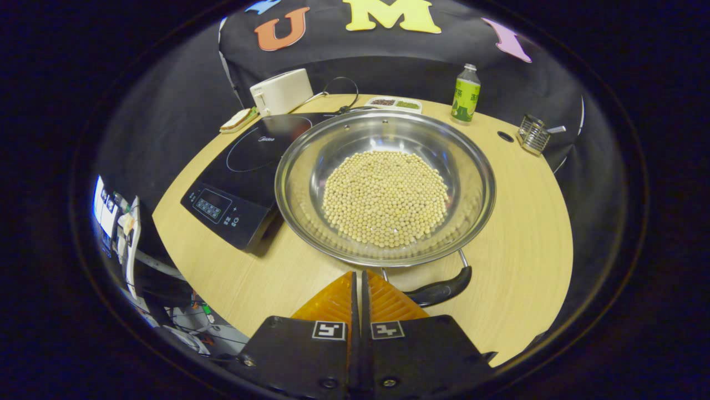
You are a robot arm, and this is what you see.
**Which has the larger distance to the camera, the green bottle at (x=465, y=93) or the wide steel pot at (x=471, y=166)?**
The green bottle.

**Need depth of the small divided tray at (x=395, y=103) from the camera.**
About 44.2 cm.

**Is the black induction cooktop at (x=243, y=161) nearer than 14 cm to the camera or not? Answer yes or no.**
No.

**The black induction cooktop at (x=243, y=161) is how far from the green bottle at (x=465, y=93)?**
About 52.9 cm.

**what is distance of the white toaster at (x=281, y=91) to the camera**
About 40.6 cm.

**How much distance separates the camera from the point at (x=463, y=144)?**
About 21.1 cm.

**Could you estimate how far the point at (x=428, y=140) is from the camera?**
About 25.5 cm.

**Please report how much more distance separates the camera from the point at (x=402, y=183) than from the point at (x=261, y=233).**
About 5.3 cm.

